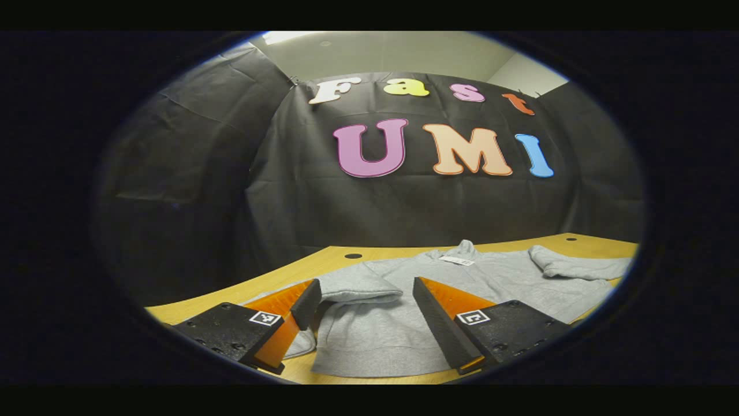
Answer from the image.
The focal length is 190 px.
1. What's the depth of the surface at 524,201 in this frame?
Options: 0.55 meters | 1.40 meters | 0.88 meters | 2.24 meters
0.55 meters
2. What distance is the grey sweatshirt at 404,305 from the camera at?
Options: 0.21 meters | 0.05 meters | 0.08 meters | 0.13 meters
0.21 meters
3. Am I right that the surface at 333,105 is closer to the camera than the small white tag at 455,260, or not?
Options: No | Yes
No
4. I want to know how far the black cloth wall at 404,208 is from the camera.
Options: 1.25 meters | 0.31 meters | 0.62 meters | 0.15 meters
0.62 meters
5. Who is nearer to the camera, the surface at 232,113 or the surface at 456,301?
Options: the surface at 456,301 | the surface at 232,113
the surface at 456,301
6. How far is the grey sweatshirt at 404,305 from the small white tag at 455,260?
Options: 0.11 meters | 0.23 meters | 0.16 meters
0.23 meters
7. Could you tell me how far apart the surface at 293,161 and the black cloth wall at 404,208 really are?
Options: 0.91 meters | 0.47 meters
0.47 meters
8. 0.4 meters — is the surface at 279,204 closer than that to the camera?
Options: No | Yes
No
